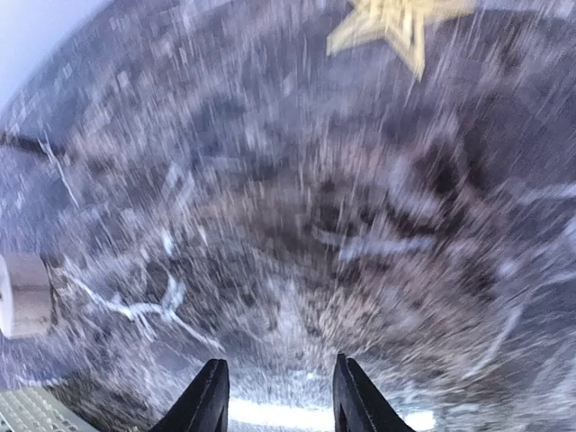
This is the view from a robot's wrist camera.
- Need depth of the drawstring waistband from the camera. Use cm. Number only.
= drawstring waistband not found
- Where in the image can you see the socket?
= can't see any socket
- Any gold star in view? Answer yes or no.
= yes
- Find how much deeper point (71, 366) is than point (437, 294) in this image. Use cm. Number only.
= 11.7
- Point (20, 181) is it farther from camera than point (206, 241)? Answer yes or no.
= yes
